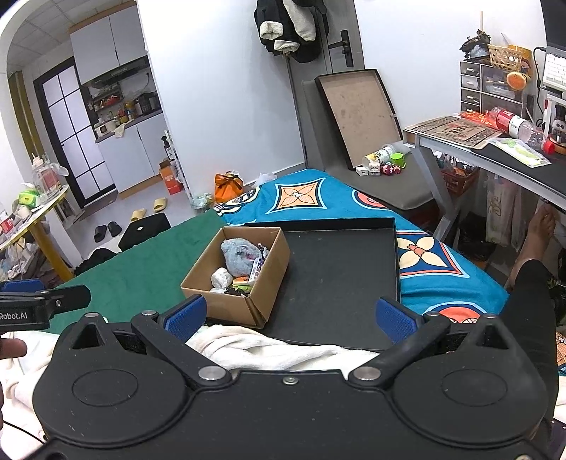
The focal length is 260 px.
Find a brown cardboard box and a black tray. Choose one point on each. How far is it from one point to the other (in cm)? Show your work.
Brown cardboard box: pixel (226, 304), depth ~ 42.7 cm
Black tray: pixel (336, 276), depth ~ 53.1 cm
Offset across the image ~ 20.5 cm
Depth offset = 53.1 - 42.7 = 10.4 cm
Total distance = sqrt(offset across the image**2 + depth offset**2) = sqrt(20.5**2 + 10.4**2) = 23.0 cm
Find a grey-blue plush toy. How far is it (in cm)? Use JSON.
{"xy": [239, 256], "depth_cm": 53.6}
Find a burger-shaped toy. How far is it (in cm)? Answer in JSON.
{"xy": [242, 283], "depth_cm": 50.8}
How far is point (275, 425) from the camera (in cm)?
4.1
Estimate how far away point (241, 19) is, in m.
1.262
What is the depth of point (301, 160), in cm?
200.4
